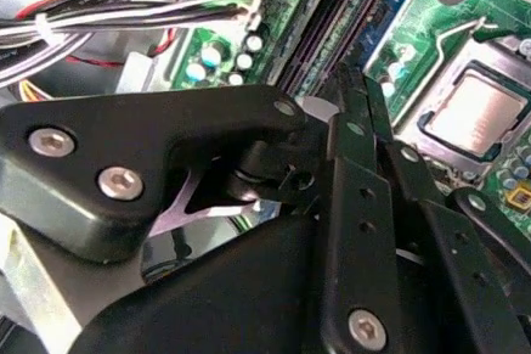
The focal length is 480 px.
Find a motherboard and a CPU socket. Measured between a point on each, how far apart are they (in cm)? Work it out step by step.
Motherboard: at (521, 9), depth ≈ 18.2 cm
CPU socket: at (486, 94), depth ≈ 19.5 cm
Difference in the image plane ≈ 3.3 cm
Depth difference = 19.5 − 18.2 = 1.3 cm
Total distance = √(difference in the image plane² + depth difference²) = √(3.3² + 1.3²) = 3.5 cm
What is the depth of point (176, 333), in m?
0.061
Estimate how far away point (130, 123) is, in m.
0.087
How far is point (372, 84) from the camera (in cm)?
16.5
